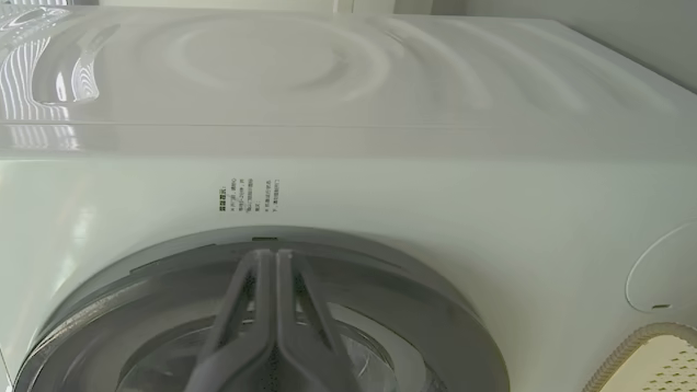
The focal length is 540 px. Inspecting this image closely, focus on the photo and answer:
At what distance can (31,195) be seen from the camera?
371 mm

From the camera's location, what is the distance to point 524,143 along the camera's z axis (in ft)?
1.522

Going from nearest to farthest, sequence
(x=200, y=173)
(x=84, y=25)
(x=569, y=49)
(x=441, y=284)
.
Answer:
(x=200, y=173)
(x=441, y=284)
(x=84, y=25)
(x=569, y=49)

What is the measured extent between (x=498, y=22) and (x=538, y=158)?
1.628 feet

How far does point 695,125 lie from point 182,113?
18.36 inches

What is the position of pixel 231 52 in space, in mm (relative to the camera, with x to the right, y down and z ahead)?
(-135, -164, 608)

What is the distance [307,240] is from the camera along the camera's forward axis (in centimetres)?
41.7

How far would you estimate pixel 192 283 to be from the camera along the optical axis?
39.5 cm

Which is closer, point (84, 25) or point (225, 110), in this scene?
point (225, 110)

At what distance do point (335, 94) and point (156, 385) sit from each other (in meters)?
0.332

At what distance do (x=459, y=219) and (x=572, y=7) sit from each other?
0.545m

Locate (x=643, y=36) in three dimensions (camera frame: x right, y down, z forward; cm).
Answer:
(34.8, -19.0, 71.3)

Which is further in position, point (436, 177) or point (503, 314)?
point (503, 314)

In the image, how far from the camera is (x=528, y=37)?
0.796 m

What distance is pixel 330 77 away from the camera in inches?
22.23

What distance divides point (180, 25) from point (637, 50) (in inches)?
22.35

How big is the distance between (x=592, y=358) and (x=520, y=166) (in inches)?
10.13

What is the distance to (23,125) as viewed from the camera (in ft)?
1.267

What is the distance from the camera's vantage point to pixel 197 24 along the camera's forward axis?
69.7cm

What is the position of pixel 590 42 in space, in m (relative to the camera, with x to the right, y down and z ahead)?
(0.319, -0.206, 0.793)

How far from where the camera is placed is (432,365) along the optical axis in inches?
19.83

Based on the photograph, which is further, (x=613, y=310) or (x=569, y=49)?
(x=569, y=49)

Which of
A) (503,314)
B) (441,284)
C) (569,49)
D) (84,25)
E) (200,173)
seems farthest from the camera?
(569,49)
